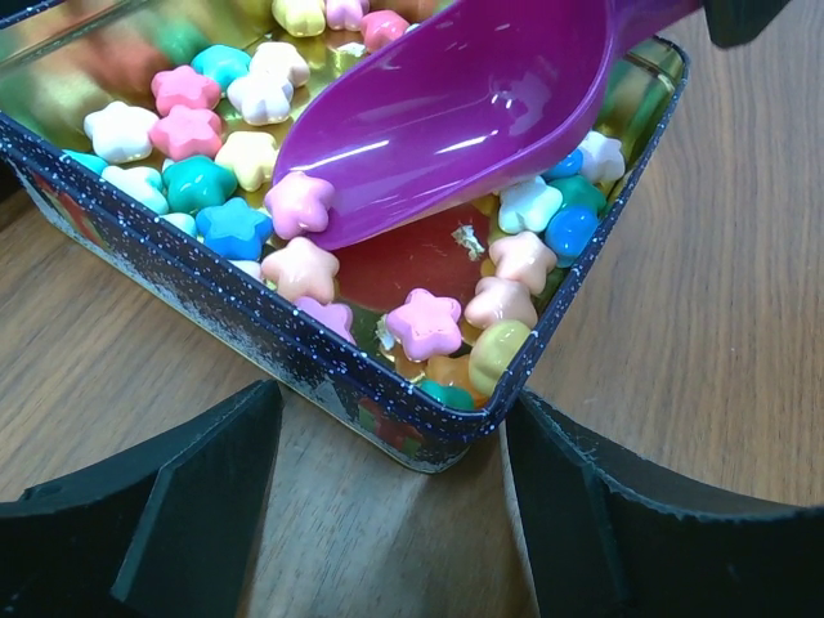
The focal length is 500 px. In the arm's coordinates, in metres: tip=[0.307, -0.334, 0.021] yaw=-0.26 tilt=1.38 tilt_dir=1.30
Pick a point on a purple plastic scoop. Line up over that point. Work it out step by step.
Purple plastic scoop: at (484, 95)
Going straight down, the gripper lands at: (390, 408)
Error right in the image: about 0.026 m
Error up in the image: about 0.094 m
Image right, in the arm's axes = (cos(yaw), sin(yaw)) = (cos(-0.26), sin(-0.26)) = (0.966, -0.257)
Image up, in the arm's axes = (-sin(yaw), cos(yaw)) = (0.257, 0.966)
Move = error right * image right + error up * image up = 0.026 * (0.966, -0.257) + 0.094 * (0.257, 0.966) = (0.049, 0.084) m
Target = tip + move = (0.307, -0.334) + (0.049, 0.084) = (0.356, -0.250) m
Length of the move = sqrt(0.049^2 + 0.084^2) = 0.097 m
Lined up before moving (within 0.02 m)? 0.097 >= 0.02, so no
